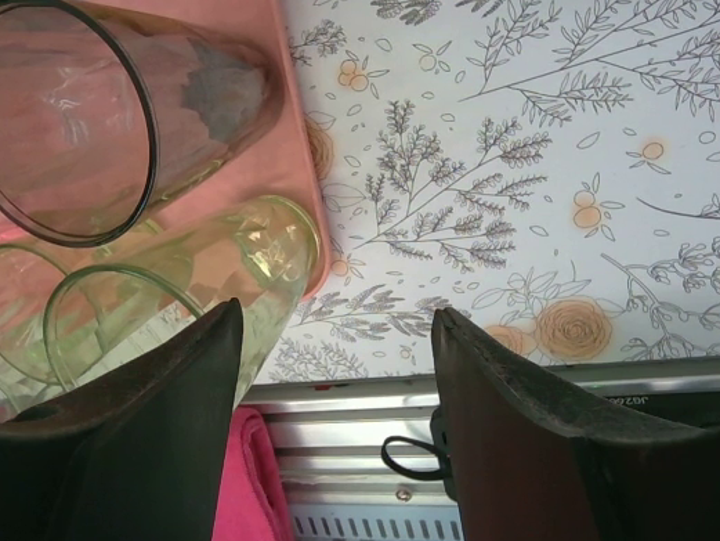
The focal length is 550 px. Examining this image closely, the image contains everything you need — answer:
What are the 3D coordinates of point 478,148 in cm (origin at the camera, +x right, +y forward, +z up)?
(6.1, 28.0, 6.3)

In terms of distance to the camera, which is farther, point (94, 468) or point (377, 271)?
point (377, 271)

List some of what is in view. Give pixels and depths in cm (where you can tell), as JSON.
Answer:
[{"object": "tray", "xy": [290, 86], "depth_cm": 28.4}, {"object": "green glass", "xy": [223, 270]}]

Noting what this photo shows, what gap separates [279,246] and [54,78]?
0.118m

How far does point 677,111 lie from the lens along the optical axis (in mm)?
251

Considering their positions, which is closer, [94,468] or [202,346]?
[94,468]

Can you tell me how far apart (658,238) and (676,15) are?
104mm

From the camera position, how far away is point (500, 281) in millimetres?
305

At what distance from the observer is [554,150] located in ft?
0.889

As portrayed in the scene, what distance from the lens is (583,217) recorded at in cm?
28.0

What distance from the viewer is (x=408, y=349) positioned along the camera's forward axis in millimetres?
338

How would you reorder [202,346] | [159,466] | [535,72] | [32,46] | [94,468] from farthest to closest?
1. [535,72]
2. [32,46]
3. [202,346]
4. [159,466]
5. [94,468]

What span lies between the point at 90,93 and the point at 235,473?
0.255 m

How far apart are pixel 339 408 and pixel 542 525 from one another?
1.011 feet

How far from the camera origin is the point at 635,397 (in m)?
0.311

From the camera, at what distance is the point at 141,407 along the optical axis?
0.078 m

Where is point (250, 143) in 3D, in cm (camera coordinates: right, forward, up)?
(-5.5, 26.8, 6.4)

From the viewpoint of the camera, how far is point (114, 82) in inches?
8.22
